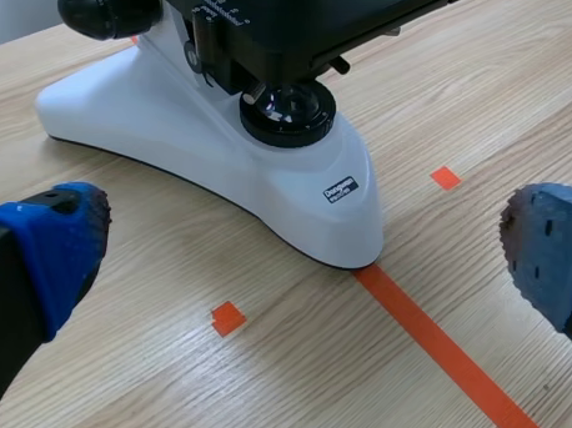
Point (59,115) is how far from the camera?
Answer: around 377 mm
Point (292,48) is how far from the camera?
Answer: around 200 mm
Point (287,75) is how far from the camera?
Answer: around 207 mm
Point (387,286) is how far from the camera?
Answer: around 345 mm
